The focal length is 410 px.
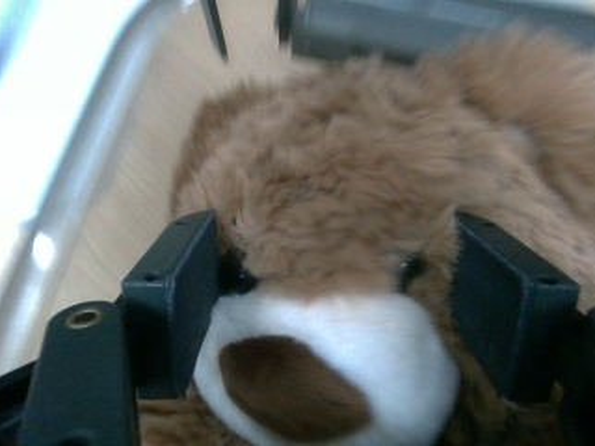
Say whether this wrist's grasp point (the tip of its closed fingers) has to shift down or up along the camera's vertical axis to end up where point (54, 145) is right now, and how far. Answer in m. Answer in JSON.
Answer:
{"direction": "up", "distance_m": 0.051}

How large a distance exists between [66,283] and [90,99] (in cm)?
10.9

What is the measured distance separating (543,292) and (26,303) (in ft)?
0.739

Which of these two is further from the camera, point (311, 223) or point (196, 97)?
point (196, 97)

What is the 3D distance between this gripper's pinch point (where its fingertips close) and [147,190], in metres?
0.142

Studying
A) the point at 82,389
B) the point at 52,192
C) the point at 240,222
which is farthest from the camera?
the point at 52,192

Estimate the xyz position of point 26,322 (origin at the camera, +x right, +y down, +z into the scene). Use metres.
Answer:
(-0.136, 0.050, 0.199)

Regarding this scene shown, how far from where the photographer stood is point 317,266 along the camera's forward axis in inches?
3.47

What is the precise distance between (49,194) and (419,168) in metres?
0.204

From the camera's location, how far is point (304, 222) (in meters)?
0.092

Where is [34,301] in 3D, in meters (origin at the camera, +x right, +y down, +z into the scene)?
(-0.134, 0.040, 0.202)

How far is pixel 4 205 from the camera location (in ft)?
0.704

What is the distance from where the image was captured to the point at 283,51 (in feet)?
0.817

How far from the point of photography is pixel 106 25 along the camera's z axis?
250mm

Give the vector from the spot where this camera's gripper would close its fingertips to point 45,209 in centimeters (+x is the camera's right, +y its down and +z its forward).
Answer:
(-14.2, -1.4, 10.2)

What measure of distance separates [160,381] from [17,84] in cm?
24.4

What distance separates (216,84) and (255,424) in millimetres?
207

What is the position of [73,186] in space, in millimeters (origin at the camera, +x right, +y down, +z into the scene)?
(-124, -20, 219)

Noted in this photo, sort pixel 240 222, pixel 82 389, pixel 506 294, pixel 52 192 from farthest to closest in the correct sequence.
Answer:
pixel 52 192, pixel 240 222, pixel 506 294, pixel 82 389

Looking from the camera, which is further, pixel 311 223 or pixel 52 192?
pixel 52 192

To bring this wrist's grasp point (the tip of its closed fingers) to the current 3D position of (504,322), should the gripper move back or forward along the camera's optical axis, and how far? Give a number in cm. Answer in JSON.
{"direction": "back", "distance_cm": 4.0}

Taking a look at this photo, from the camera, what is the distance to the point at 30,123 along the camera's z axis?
229mm

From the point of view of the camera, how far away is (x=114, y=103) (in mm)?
235

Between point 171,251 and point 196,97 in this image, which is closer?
point 171,251

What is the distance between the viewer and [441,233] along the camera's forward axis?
0.303ft

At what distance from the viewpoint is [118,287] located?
0.205 m
